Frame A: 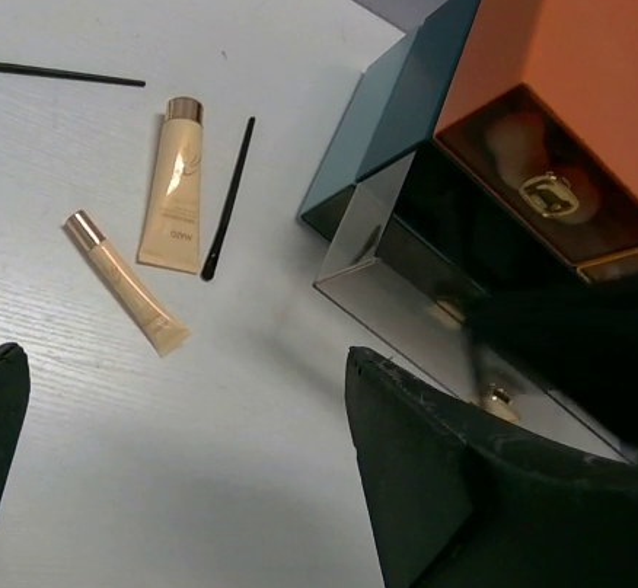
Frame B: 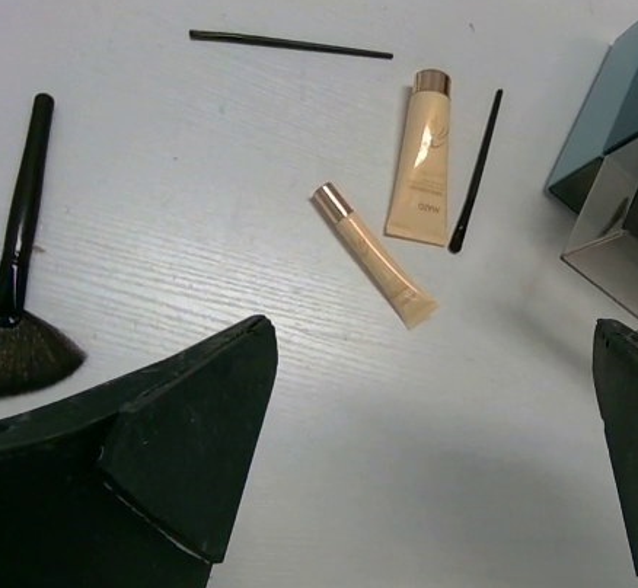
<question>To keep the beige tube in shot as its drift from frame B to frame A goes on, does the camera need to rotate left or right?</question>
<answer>left</answer>
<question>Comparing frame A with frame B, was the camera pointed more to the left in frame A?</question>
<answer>no</answer>
